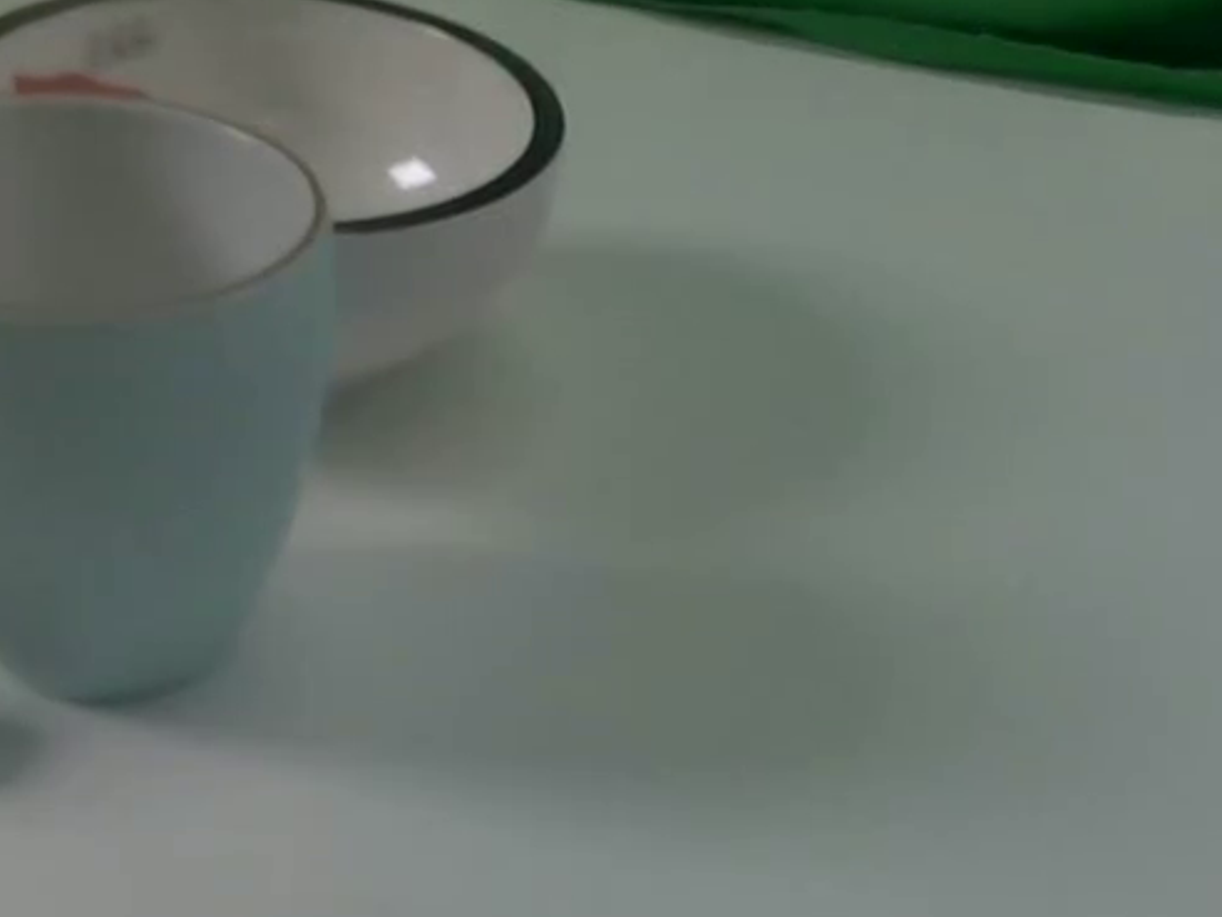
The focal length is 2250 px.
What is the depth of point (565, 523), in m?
0.403
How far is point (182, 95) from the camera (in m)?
0.428
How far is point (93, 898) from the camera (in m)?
0.314
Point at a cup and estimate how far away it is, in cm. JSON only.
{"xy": [63, 413], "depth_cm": 30.7}
